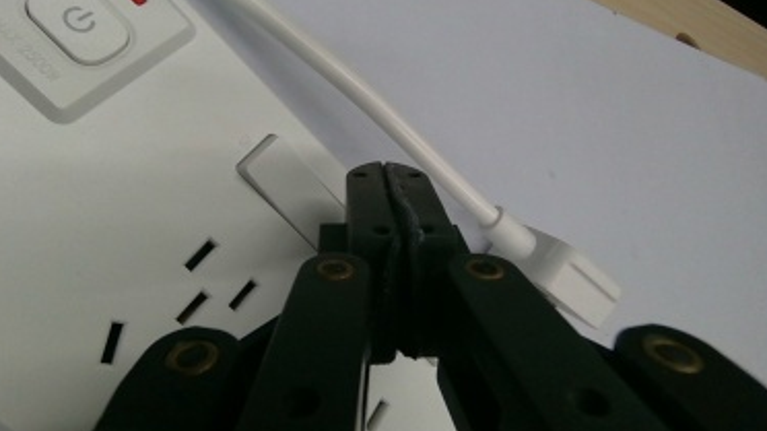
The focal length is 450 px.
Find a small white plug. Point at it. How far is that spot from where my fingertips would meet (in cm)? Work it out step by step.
Where the fingertips would meet: pixel (392, 206), depth ≈ 11.2 cm
Small white plug: pixel (559, 271), depth ≈ 13.7 cm
Forward = object depth − fingertip depth = 13.7 − 11.2 = 2.5 cm
Right of the fingertips ≈ 5.4 cm
Down from the fingertips ≈ 2.0 cm
Total distance = √(forward² + right² + down²) = √(2.5² + 5.4² + 2.0²) = 6.3 cm
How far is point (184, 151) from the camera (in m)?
0.10
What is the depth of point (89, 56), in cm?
9.2
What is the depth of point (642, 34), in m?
0.27
